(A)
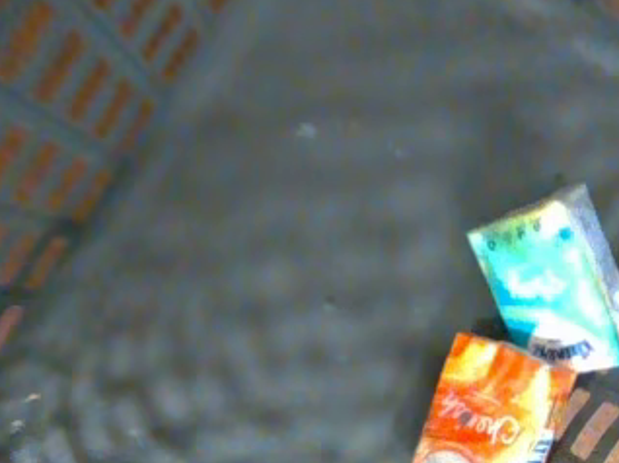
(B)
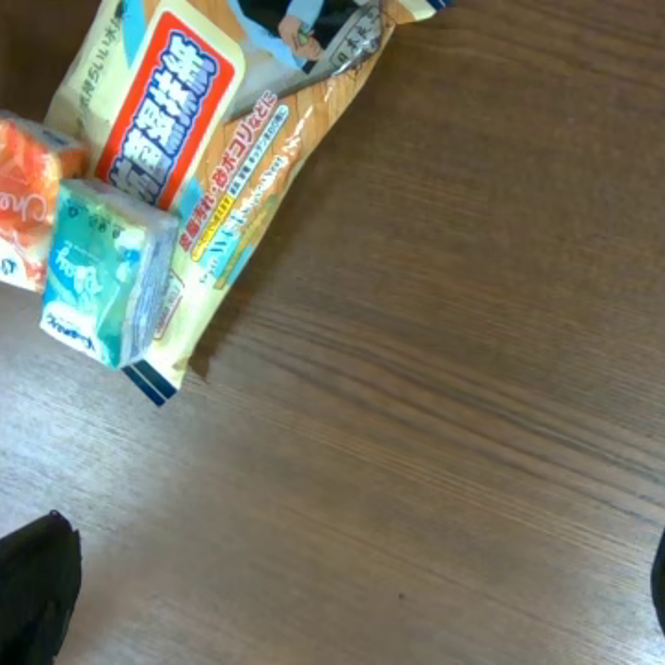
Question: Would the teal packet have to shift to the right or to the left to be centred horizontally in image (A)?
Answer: left

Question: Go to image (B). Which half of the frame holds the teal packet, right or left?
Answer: left

